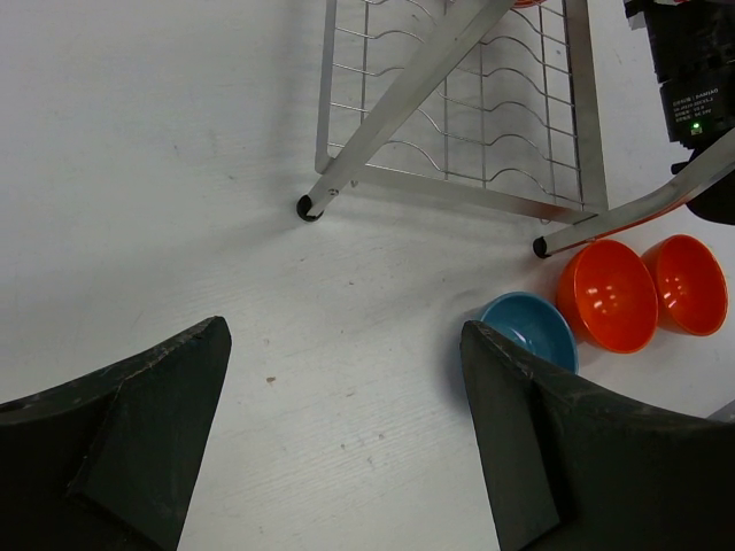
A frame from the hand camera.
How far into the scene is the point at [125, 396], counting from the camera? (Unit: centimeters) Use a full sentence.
The distance between the lens and the point at [125, 396] is 8.7 centimeters.
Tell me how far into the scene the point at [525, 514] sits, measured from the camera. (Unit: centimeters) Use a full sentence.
In this image, the depth of the point at [525, 514] is roughly 9.1 centimeters.
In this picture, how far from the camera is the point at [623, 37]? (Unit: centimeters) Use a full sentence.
In this image, the depth of the point at [623, 37] is roughly 62.1 centimeters.
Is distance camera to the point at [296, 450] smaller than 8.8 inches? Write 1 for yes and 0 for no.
0
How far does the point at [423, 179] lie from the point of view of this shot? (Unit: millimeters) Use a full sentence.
Seen from the camera, the point at [423, 179] lies at a depth of 365 millimeters.
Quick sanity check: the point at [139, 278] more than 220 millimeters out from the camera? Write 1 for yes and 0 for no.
1
